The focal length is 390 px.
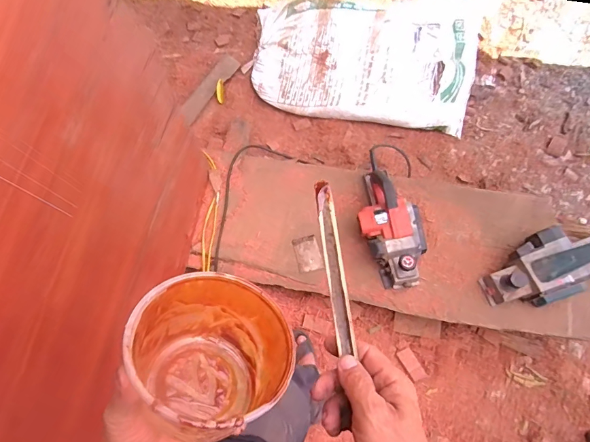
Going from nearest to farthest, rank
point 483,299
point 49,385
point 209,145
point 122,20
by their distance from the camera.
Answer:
point 49,385
point 122,20
point 483,299
point 209,145

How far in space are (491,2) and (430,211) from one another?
112.7 cm

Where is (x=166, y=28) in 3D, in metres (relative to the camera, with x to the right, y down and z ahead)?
(-0.568, -0.851, 1.700)

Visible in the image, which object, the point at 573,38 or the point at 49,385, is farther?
the point at 573,38

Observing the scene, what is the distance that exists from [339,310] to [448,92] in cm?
134.2

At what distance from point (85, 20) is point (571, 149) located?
1.619 m

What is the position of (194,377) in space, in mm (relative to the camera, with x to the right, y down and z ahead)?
(-83, 129, 312)

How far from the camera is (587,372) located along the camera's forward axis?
121.1 centimetres

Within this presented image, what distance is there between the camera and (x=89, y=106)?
2.240 feet

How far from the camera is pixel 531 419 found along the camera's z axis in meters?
1.181

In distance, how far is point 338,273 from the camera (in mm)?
389

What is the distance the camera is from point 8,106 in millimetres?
510

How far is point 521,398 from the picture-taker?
1.199 metres

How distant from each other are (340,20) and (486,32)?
60.3cm

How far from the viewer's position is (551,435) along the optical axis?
3.806 feet

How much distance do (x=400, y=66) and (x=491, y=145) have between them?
451mm

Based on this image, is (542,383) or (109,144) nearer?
(109,144)

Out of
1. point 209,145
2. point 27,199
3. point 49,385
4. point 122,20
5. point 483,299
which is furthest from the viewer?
point 209,145

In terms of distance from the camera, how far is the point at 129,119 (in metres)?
0.816

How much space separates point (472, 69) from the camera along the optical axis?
1.530 m

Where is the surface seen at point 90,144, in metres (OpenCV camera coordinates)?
(-0.380, -0.140, 0.699)

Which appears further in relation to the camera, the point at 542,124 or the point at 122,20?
the point at 542,124

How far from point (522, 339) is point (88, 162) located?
1298 millimetres
